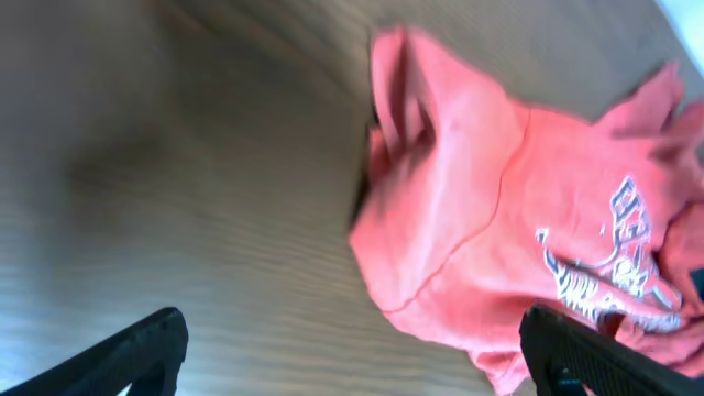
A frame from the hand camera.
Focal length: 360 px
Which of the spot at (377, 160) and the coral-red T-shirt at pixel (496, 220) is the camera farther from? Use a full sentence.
Given the spot at (377, 160) and the coral-red T-shirt at pixel (496, 220), the farther one from the lens is the coral-red T-shirt at pixel (496, 220).
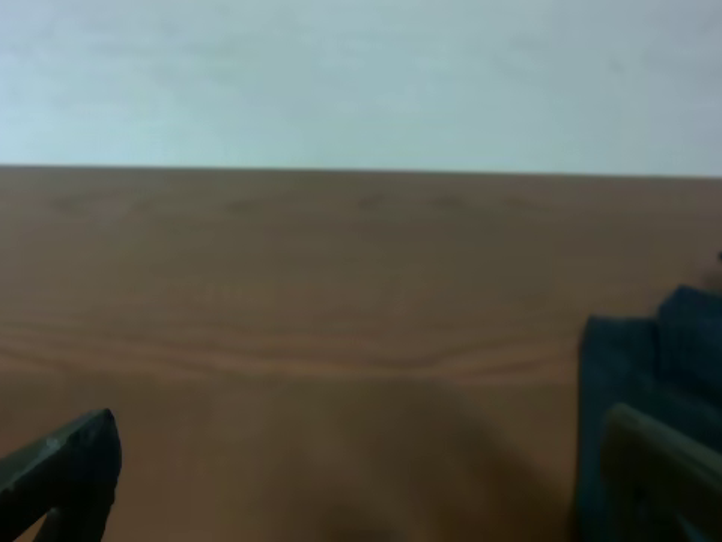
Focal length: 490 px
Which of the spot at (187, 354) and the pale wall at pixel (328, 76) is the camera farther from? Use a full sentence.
Given the spot at (187, 354) and the pale wall at pixel (328, 76), the farther one from the lens is the pale wall at pixel (328, 76).
